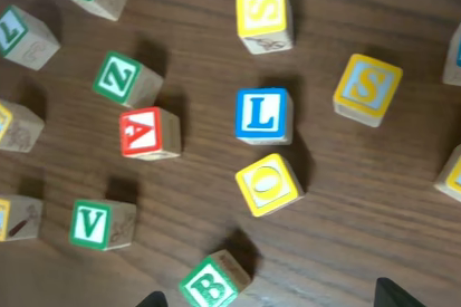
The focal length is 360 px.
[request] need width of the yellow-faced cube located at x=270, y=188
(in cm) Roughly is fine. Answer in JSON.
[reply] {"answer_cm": 3}
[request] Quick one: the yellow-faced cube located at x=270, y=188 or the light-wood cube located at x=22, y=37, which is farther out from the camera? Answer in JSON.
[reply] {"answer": "light-wood cube"}
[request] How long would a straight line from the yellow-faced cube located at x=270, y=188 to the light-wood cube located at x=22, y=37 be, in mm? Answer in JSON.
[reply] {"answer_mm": 220}
